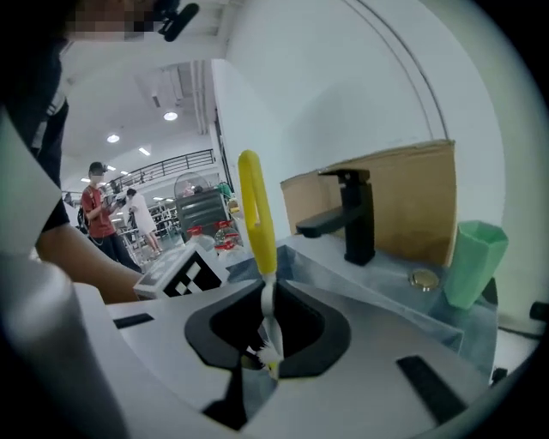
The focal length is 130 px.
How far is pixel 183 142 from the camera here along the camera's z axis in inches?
152.86

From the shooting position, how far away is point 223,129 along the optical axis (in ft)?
5.613

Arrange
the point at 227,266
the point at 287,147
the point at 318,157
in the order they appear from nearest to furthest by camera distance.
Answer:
the point at 227,266, the point at 318,157, the point at 287,147

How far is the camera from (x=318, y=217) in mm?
175

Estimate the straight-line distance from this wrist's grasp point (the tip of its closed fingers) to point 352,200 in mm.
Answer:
173

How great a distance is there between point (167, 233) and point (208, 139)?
3.971 meters

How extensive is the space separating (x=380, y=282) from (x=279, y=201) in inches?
24.92

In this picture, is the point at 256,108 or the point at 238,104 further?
the point at 238,104

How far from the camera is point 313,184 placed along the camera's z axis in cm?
42.3

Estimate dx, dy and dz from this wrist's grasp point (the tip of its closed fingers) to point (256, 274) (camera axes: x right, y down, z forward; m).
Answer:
(-0.051, 0.122, 0.257)

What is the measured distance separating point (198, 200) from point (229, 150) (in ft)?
3.046

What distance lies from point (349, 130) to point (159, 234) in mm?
6033

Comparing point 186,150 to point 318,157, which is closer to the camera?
point 318,157

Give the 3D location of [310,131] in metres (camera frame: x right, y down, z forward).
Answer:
(0.114, -0.281, 0.379)

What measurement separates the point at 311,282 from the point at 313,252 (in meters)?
0.076

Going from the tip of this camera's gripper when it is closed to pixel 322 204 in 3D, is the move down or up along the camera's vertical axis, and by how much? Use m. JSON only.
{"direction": "up", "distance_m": 0.090}

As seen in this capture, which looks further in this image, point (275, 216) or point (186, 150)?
point (186, 150)

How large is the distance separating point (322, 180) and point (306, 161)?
117 mm

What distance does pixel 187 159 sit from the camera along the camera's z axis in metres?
4.244

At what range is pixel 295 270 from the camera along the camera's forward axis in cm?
35.8

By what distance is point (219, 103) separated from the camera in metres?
1.588

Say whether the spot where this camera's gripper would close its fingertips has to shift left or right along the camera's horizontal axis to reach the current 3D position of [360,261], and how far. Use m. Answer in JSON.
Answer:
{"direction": "right", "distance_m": 0.159}

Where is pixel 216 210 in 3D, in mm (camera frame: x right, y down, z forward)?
(-603, -57, 1234)

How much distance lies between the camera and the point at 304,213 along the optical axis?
51.0cm

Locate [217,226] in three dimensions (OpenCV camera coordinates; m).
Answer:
(-0.574, 0.104, 1.192)

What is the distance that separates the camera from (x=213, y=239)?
1077 mm

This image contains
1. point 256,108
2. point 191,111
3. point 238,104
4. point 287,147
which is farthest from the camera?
point 191,111
